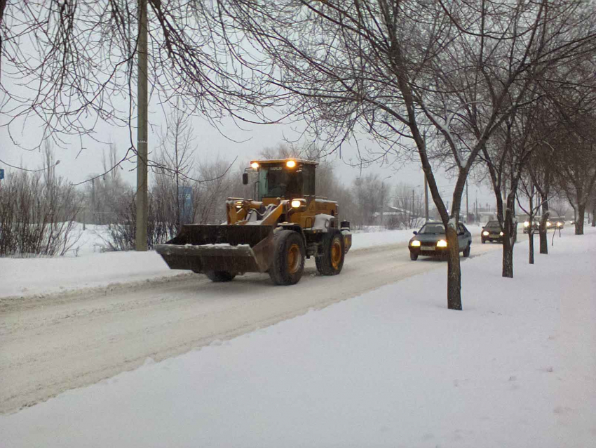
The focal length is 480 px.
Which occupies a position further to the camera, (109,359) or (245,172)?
(245,172)

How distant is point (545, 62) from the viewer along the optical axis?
7.06 m

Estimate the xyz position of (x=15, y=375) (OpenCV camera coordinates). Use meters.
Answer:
(-2.65, 1.42, 4.53)

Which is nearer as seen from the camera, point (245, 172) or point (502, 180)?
point (245, 172)

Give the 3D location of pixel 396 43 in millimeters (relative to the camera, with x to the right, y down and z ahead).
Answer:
(1146, -2092, 5621)

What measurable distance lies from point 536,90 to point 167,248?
748 centimetres

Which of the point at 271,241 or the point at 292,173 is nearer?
the point at 271,241

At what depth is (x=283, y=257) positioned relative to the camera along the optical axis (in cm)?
1009

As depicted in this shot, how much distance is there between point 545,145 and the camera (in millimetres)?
11711

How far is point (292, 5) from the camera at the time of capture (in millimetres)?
4918

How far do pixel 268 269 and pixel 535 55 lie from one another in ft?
20.9

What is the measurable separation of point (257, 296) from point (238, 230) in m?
1.50

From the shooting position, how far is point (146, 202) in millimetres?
11641

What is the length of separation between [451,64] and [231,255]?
5023 millimetres

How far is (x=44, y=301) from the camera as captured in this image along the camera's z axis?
7.92 metres

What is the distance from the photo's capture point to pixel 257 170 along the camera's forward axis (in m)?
12.1

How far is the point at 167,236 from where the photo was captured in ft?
54.3

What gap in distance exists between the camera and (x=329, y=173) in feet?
110

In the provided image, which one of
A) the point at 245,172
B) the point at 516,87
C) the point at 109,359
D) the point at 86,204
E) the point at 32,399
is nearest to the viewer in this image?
the point at 32,399

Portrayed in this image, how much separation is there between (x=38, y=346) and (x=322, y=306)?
4.16 m

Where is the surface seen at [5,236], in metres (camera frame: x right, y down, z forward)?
(-7.24, 0.32, 11.98)

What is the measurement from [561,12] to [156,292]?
778cm

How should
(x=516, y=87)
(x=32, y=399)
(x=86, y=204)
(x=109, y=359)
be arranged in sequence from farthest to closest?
(x=86, y=204), (x=516, y=87), (x=109, y=359), (x=32, y=399)
